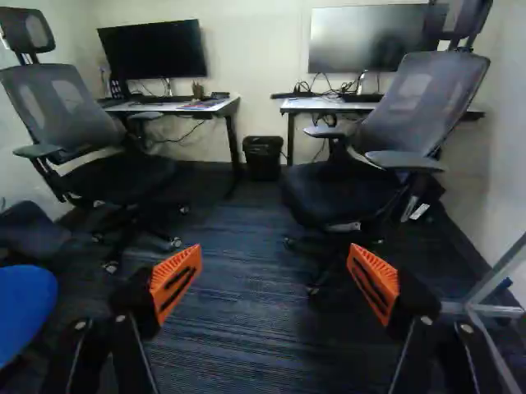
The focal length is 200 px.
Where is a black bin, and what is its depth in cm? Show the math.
Pixel: (261, 151)
Edge pixels: (263, 136), (263, 180)
Size in pixels = 180 - 136 = 44 px
Real size: about 42.3 cm
Distance = focal length * real size / size in pixels = 200 * 42.3 / 44 = 192.3 cm
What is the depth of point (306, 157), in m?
1.97
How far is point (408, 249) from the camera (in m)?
1.26
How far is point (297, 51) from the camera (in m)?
1.48
